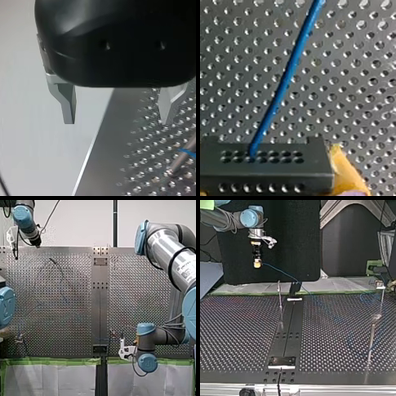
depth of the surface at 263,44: 39.1 centimeters
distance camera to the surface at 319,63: 40.5 centimeters
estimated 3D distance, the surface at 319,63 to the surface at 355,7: 6.6 centimeters
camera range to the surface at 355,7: 37.6 centimeters
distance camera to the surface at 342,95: 42.1 centimeters
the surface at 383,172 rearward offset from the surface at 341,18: 8.9 centimeters
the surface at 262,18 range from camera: 37.8 centimeters
